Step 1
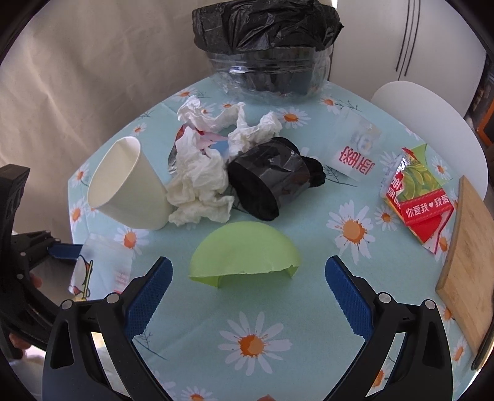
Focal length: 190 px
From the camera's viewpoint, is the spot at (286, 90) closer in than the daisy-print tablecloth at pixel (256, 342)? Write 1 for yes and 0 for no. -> 0
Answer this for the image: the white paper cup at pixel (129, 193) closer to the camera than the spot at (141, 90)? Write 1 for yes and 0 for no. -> 1
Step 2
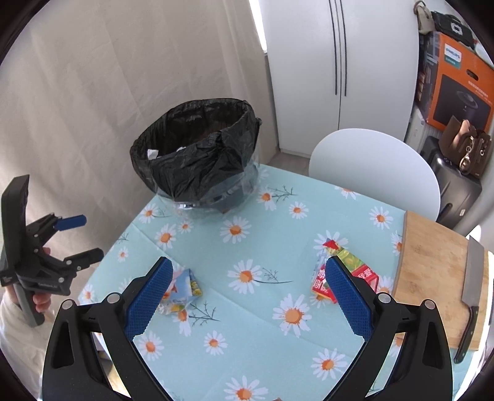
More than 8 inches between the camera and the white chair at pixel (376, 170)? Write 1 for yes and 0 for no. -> 1
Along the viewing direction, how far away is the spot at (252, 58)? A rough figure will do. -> About 36 inches
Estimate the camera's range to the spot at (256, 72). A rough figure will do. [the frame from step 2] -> About 39 inches
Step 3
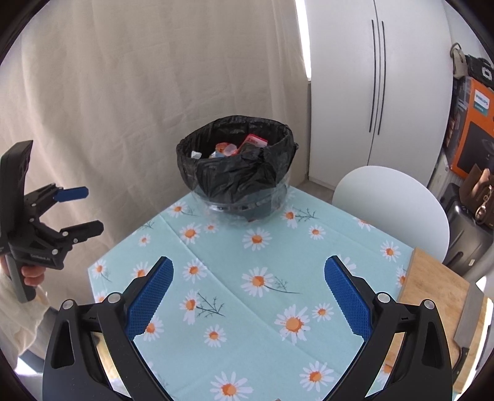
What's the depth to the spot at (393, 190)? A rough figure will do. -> About 16 inches
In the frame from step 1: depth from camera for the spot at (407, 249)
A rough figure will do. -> About 6 inches
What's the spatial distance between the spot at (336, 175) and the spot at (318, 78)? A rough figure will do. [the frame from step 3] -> About 31 inches
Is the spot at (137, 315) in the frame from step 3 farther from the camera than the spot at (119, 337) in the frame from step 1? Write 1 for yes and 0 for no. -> 1
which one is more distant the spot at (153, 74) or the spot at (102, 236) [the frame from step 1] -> The spot at (153, 74)
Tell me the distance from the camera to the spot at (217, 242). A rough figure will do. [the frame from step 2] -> About 14 inches
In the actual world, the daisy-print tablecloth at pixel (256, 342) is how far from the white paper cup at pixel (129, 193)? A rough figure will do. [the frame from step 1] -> About 7 inches
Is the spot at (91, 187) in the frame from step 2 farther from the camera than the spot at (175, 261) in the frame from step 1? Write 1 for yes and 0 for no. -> 1
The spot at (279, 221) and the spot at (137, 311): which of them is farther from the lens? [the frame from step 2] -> The spot at (279, 221)
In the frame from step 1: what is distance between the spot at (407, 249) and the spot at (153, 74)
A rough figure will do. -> About 28 inches
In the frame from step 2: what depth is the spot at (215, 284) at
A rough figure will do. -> About 12 inches
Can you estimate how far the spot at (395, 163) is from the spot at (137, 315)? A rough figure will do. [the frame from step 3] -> About 56 inches
